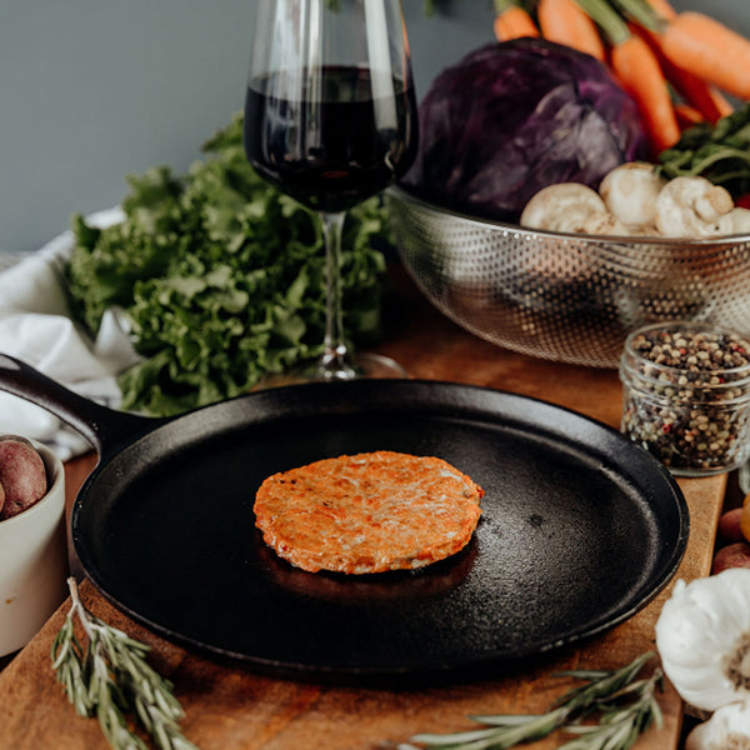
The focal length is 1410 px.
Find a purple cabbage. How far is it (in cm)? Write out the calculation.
Location: (521, 126)
Edges: (406, 174), (631, 99)
Span in pixels = √((631 − 406)² + (174 − 99)²) = 237 px
Physical span ≈ 15.0 cm
Distance from the camera = focal length × physical span / span in pixels = 1410 × 15.0 / 237 = 89.2 cm
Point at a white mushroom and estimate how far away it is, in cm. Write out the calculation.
Location: (563, 208)
Edges: (521, 215), (603, 201)
Span in pixels = √((603 − 521)² + (215 − 201)²) = 83 px
Physical span ≈ 4.9 cm
Distance from the camera = focal length × physical span / span in pixels = 1410 × 4.9 / 83 = 83.2 cm
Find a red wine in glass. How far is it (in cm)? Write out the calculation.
Location: (330, 136)
Edges: (245, 136), (415, 136)
Span in pixels = 415 − 245 = 170 px
Physical span ≈ 9.6 cm
Distance from the camera = focal length × physical span / span in pixels = 1410 × 9.6 / 170 = 79.6 cm
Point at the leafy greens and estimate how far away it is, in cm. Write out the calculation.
Location: (219, 278)
Edges: (71, 298), (381, 258)
Span in pixels = √((381 − 71)² + (298 − 258)²) = 313 px
Physical span ≈ 19.9 cm
Distance from the camera = focal length × physical span / span in pixels = 1410 × 19.9 / 313 = 89.6 cm
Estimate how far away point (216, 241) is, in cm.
89.6
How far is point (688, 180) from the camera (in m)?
0.821
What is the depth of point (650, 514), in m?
0.721
